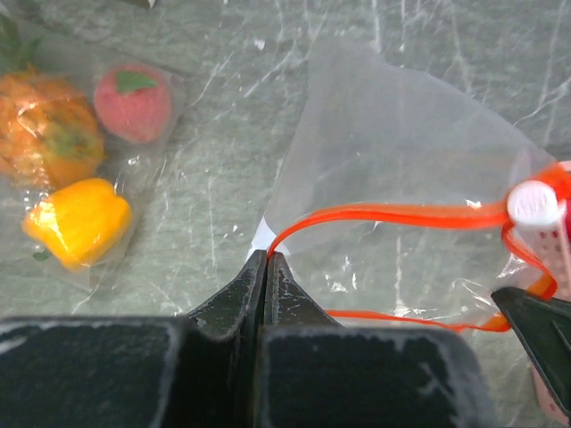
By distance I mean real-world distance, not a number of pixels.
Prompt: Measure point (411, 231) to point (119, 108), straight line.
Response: 33.8 cm

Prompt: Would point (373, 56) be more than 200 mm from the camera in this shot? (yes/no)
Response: yes

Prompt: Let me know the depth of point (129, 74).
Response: 32.4 cm

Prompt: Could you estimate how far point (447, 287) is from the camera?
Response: 41.1 cm

